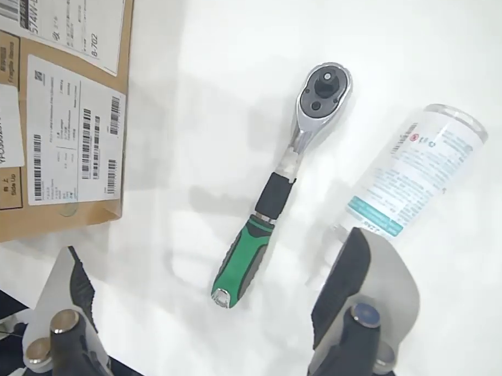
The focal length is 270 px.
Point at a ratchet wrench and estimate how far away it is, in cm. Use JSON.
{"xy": [326, 90], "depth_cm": 17.2}
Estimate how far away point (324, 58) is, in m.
0.190
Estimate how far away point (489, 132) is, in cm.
16.0
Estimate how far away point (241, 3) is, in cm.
20.4
